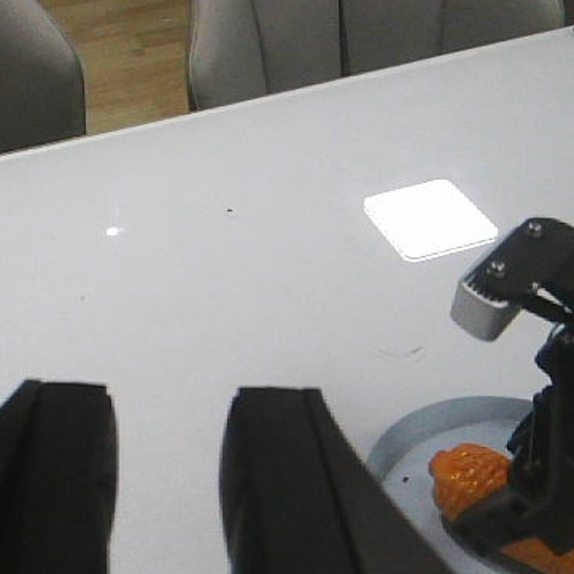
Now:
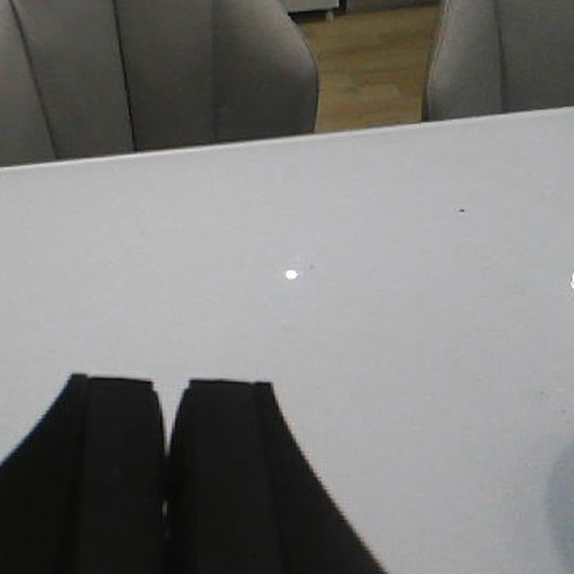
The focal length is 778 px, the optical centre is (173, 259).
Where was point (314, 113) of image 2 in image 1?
[83, 105]
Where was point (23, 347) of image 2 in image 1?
out of view
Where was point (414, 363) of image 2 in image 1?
[196, 394]
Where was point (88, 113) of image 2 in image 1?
out of view
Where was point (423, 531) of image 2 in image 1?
out of view
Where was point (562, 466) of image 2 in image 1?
hidden
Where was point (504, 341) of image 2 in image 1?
[281, 353]
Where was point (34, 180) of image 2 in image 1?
out of view
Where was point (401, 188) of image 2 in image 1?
[172, 191]
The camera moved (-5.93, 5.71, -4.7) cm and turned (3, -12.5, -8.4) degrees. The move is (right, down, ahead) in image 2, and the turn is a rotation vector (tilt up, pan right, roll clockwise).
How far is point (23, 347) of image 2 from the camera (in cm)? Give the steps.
Match in image 1: out of view, so can't triangulate
Estimated depth: about 63.0 cm
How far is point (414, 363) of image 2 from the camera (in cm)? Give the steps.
Match in image 1: (196, 394)
Lens distortion: small
Corrected for the turn = (196, 394) rotated by (-3, 12.5, 8.4) degrees = (346, 456)
Disparity in y = 456 - 363 = 93 px
Pixels from centre = 456 - 259 = 197 px
Depth = (focal length * move down - pixels from centre * move ahead) / disparity = (778 * 5.71 - 197 * (-4.7)) / 93 = (4442.38 - (-925.9)) / 93 = 5368.28 / 93 = 57.7 cm
